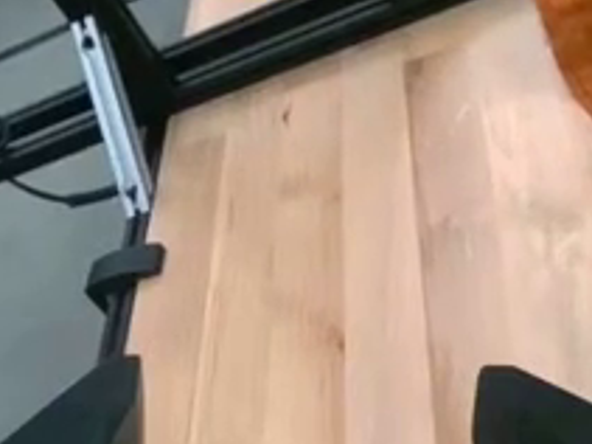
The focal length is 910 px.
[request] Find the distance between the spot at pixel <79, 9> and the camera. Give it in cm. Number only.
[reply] 67.2
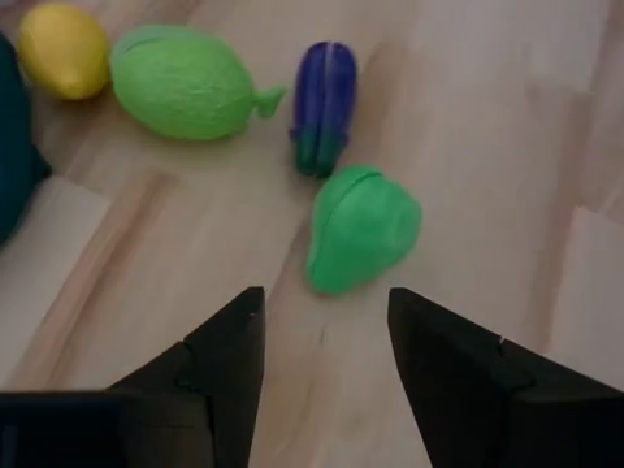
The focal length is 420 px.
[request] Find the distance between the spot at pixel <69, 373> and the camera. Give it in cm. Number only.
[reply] 18.1
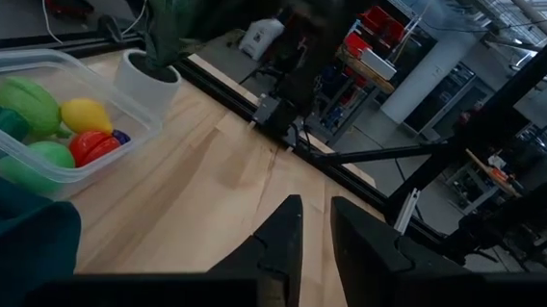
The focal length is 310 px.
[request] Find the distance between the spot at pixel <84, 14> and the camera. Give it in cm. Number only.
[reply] 273.9
